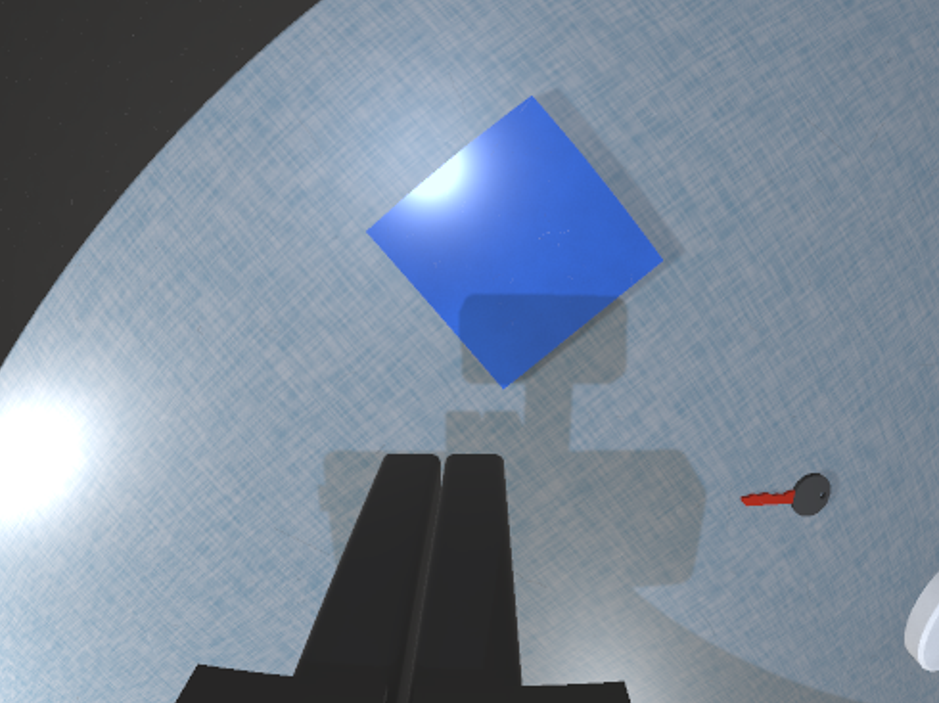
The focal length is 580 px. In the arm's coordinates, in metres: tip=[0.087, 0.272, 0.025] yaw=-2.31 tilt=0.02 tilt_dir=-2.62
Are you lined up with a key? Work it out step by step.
Key: pixel (800, 497)
Where the gripper would land: (456, 371)
Error right in the picture ≈ 0.166 m
Error up in the picture ≈ -0.060 m
Picture right, in the arm's axes = (cos(yaw), sin(yaw)) = (cos(-2.31), sin(-2.31)) = (-0.674, -0.739)
Picture up, in the arm's axes = (-sin(yaw), cos(yaw)) = (0.739, -0.674)
Move = error right × picture right + error up × picture up = 0.166 × (-0.674, -0.739) + (-0.060) × (0.739, -0.674) = (-0.156, -0.082) m
Target = tip + move = (0.087, 0.272) + (-0.156, -0.082) = (-0.069, 0.190) m
Length of the move = √((-0.156)² + (-0.082)²) = 0.176 m
Lined up (within 0.02 m)? 0.176 ≥ 0.02, so no
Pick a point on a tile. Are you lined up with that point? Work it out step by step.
Tile: pixel (516, 242)
Where the gripper would land: (456, 371)
Error right in the picture ≈ 0.024 m
Error up in the picture ≈ 0.051 m
Picture right, in the arm's axes = (cos(yaw), sin(yaw)) = (cos(-2.31), sin(-2.31)) = (-0.674, -0.739)
Picture up, in the arm's axes = (-sin(yaw), cos(yaw)) = (0.739, -0.674)
Move = error right × picture right + error up × picture up = 0.024 × (-0.674, -0.739) + 0.051 × (0.739, -0.674) = (0.022, -0.052) m
Target = tip + move = (0.087, 0.272) + (0.022, -0.052) = (0.109, 0.220) m
Length of the move = √(0.022² + (-0.052)²) = 0.056 m
Lined up (within 0.02 m)? 0.056 ≥ 0.02, so no
